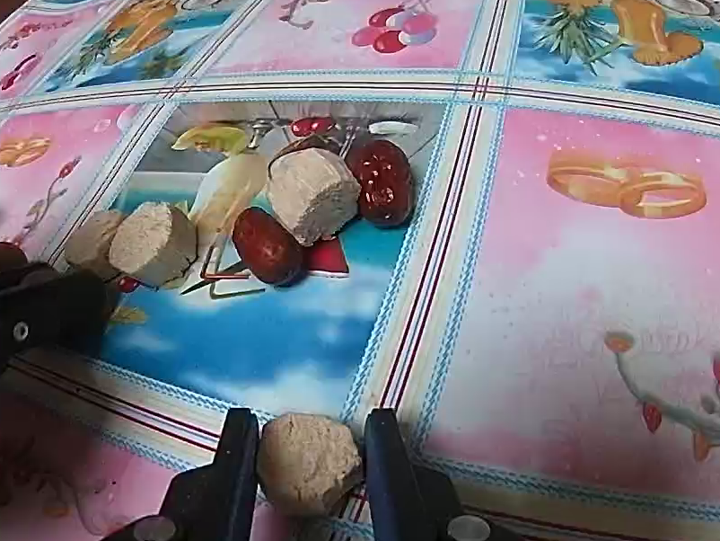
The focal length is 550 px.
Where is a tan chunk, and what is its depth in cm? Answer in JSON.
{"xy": [309, 463], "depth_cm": 11.3}
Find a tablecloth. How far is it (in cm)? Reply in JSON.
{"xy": [630, 285], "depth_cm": 13.3}
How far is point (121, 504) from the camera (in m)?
0.133
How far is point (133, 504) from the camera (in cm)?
13.3
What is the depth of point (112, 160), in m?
0.232
